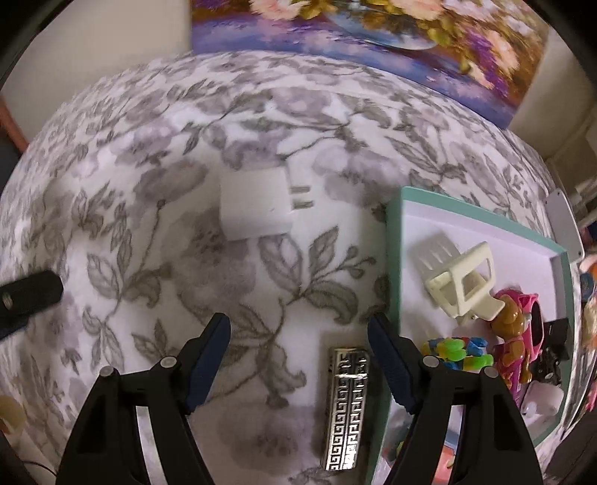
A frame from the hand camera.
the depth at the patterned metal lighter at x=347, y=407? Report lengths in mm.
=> about 103 millimetres
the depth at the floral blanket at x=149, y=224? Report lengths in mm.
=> about 147 millimetres
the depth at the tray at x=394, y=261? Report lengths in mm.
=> about 127 millimetres
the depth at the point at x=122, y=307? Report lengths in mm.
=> about 125 millimetres
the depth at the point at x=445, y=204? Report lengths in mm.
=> about 138 millimetres
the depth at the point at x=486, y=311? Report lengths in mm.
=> about 107 millimetres
